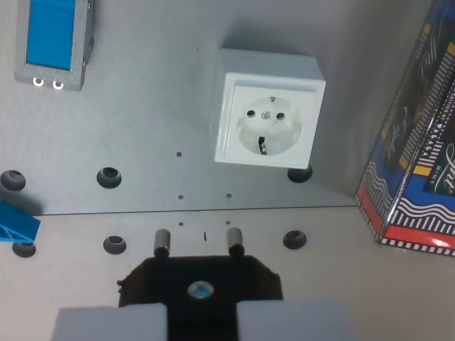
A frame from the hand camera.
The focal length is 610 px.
**Question:** How far from the tall patterned dark box @ (439, 157) is the white socket @ (272, 92) (cm)?
**Answer:** around 11.0 cm

**Question:** 4.1 cm of clearance, enough for the white socket?
**Answer:** no

